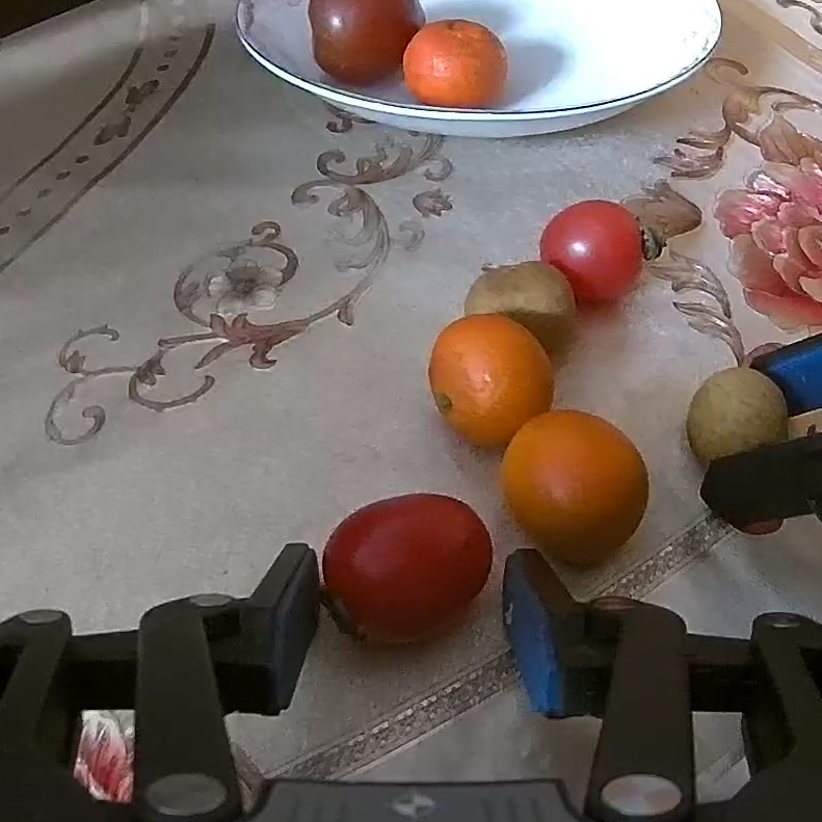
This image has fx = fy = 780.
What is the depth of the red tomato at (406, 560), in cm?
15.4
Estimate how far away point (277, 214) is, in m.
0.24
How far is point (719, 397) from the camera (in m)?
0.17
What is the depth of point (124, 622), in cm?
16.2
